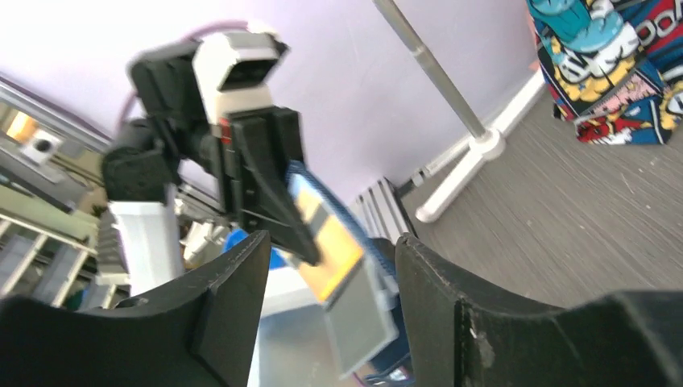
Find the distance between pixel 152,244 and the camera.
37.2 cm.
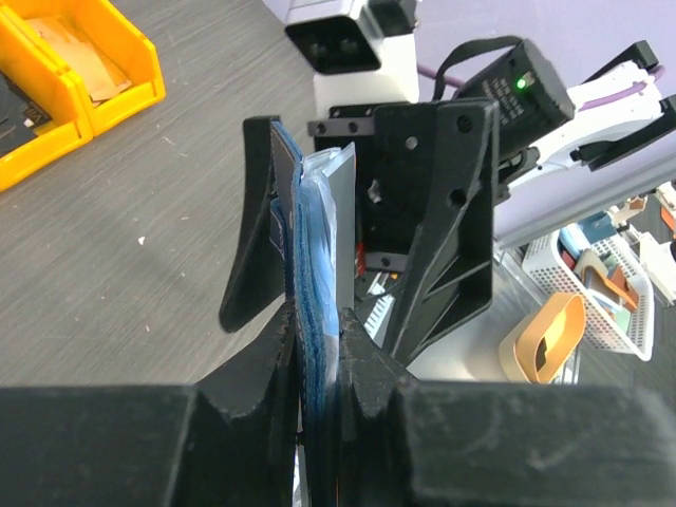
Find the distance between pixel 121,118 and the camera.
54.5 cm.
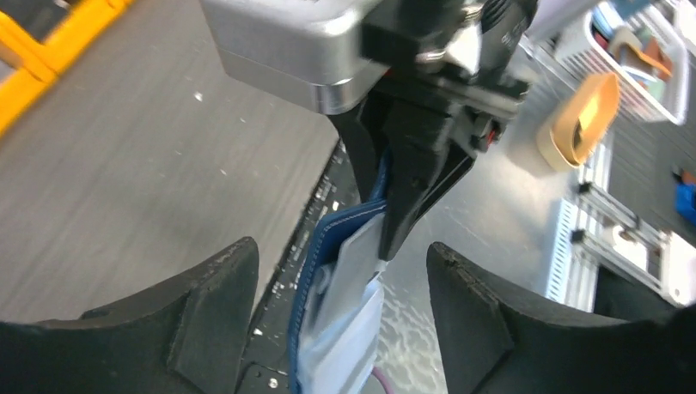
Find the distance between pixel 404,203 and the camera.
17.8 cm.
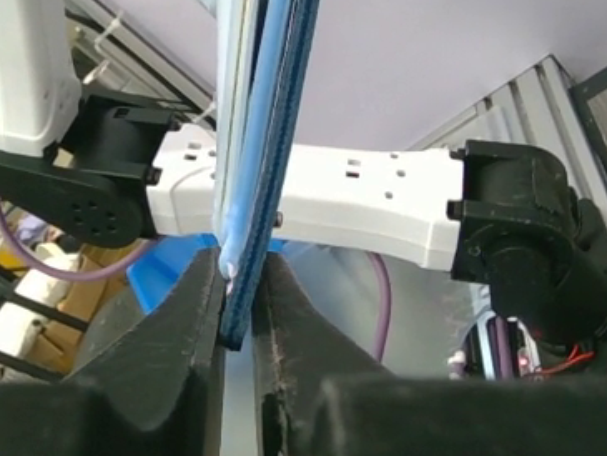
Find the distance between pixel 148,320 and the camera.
10.3 cm.
